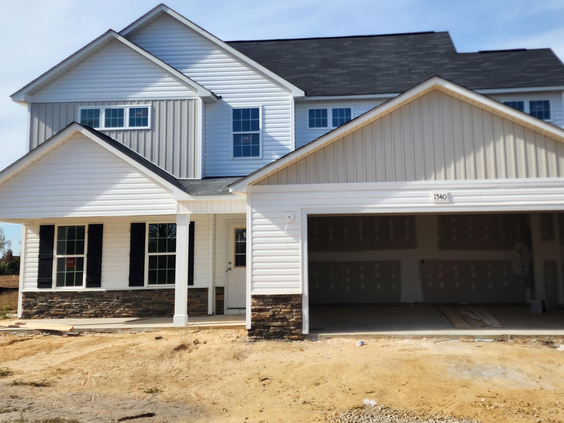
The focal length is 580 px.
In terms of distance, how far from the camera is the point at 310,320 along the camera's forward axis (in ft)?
48.2

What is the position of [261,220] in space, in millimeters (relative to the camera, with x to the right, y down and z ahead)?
(-431, 171, 12339)

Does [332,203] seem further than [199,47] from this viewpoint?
No

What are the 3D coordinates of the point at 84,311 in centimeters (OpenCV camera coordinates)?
(-533, 267, 1615)

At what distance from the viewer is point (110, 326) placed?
14346mm

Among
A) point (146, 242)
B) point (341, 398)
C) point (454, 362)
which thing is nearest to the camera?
point (341, 398)

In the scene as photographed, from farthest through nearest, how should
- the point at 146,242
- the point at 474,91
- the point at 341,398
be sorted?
the point at 146,242
the point at 474,91
the point at 341,398

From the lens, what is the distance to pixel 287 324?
40.3 ft

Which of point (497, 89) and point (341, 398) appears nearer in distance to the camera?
point (341, 398)

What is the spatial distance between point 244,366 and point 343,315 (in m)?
5.63

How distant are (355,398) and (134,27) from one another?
13.6 metres

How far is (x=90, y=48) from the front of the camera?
16851 millimetres

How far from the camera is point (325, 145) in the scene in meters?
12.2

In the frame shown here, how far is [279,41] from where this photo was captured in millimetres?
22178

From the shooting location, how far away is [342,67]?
19.8 meters

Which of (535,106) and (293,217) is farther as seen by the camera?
(535,106)

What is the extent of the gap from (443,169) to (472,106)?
1.48 m

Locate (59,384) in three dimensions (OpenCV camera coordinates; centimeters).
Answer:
(-359, 277, 980)

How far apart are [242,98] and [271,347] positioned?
8443 millimetres

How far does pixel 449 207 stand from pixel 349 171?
2.21 metres

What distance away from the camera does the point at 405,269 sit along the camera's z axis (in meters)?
18.2

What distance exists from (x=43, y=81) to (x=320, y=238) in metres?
9.63

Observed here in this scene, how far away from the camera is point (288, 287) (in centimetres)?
1228
